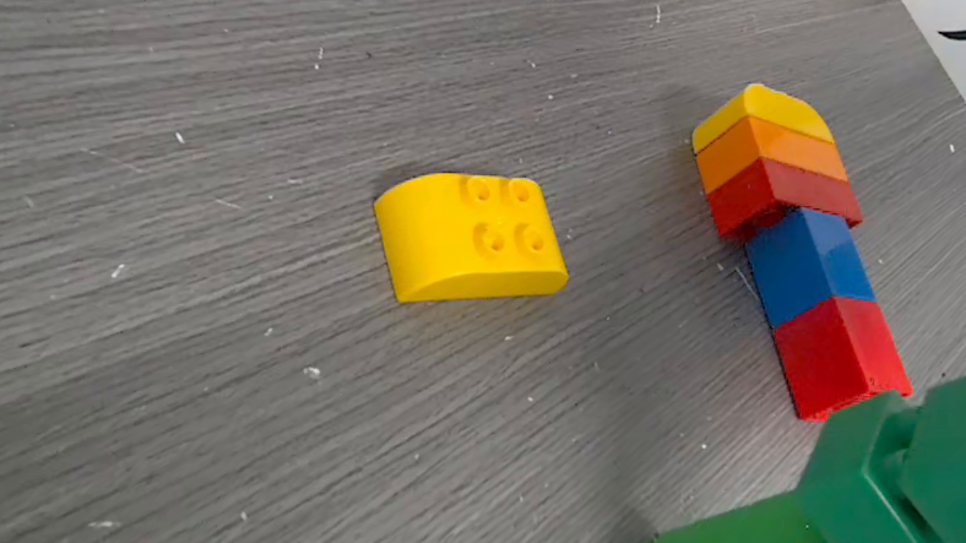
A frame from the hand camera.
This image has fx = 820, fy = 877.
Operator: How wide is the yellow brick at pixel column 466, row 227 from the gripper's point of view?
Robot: 35 millimetres
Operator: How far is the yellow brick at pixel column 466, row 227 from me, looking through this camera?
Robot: 245 millimetres
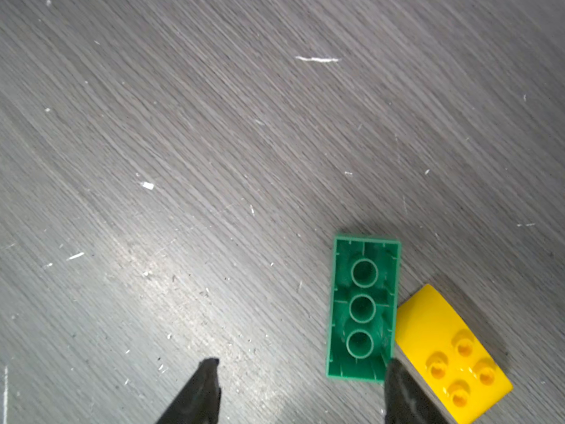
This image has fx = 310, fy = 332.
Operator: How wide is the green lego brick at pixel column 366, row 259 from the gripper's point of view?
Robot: 31 millimetres
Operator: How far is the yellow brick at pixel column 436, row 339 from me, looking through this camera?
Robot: 148 millimetres
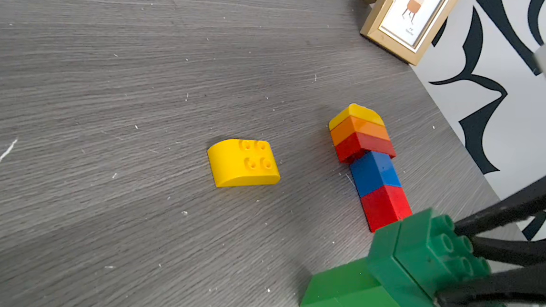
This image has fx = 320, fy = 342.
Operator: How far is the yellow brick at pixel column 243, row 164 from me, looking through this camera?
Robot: 252 millimetres
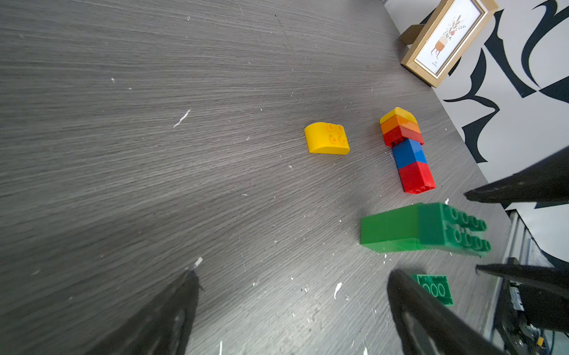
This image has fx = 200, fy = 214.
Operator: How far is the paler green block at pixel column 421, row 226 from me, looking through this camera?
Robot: 174 millimetres
